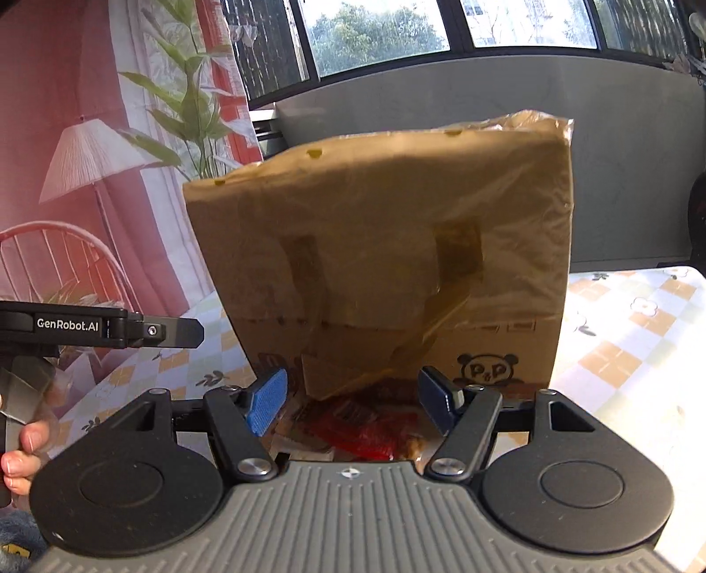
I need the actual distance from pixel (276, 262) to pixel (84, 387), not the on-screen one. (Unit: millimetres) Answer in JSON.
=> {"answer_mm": 479}
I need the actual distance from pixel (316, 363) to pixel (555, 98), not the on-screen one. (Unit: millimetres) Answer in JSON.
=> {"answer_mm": 1464}
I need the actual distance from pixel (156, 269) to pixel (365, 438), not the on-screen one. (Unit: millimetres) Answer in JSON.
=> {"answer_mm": 539}
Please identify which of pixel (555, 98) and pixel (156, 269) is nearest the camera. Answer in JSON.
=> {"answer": "pixel (156, 269)"}
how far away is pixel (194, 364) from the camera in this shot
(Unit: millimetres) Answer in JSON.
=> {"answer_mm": 421}
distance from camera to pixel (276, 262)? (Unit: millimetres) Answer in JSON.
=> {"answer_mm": 249}
